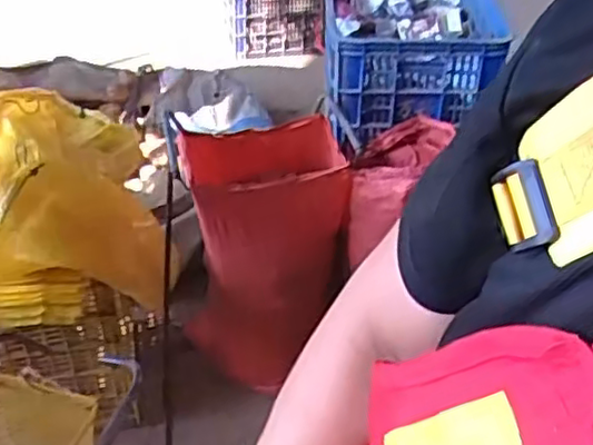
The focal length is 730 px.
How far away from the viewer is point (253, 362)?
4.913 feet

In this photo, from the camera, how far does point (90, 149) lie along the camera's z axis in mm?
1397

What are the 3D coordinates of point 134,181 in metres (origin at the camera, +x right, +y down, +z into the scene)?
(-0.425, -0.106, 1.889)

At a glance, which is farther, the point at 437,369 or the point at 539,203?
the point at 437,369

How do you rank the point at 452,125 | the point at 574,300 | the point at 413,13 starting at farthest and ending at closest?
the point at 413,13 > the point at 452,125 > the point at 574,300

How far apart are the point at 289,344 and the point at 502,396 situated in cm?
115.5

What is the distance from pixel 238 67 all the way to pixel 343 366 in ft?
7.520

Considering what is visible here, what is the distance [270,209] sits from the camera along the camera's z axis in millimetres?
1230

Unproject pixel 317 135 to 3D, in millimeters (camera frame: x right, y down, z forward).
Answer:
(39, -163, 1358)

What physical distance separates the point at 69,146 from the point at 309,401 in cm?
98.5

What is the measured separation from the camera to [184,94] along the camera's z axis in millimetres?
2203

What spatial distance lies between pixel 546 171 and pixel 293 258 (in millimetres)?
1046

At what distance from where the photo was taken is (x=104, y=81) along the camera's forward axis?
2300 mm

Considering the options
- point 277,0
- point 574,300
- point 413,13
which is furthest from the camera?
point 277,0

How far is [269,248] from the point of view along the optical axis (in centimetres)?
128.0

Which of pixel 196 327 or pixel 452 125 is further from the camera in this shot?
pixel 196 327

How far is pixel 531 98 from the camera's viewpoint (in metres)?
0.272

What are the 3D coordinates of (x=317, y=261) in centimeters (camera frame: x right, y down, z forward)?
(3.9, 7.2, 133.1)

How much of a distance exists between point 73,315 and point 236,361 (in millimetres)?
451

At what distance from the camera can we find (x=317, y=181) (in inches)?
48.21

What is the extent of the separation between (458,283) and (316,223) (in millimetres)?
929

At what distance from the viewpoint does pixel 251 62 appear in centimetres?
268.8
